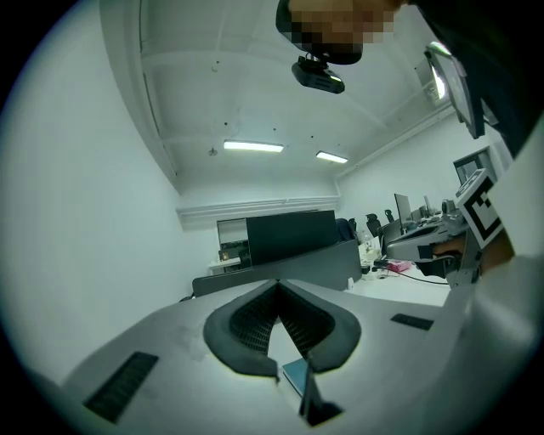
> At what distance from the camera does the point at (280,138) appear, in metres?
It's roughly 2.859 metres from the lens.
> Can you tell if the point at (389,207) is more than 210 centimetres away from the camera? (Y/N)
Y
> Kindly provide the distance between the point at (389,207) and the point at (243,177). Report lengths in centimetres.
Close to 427.0 centimetres.
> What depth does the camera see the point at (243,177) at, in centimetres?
Approximately 341.8 centimetres.
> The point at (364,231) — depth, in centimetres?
The depth is 368.0 centimetres.
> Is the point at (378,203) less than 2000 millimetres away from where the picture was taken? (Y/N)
N
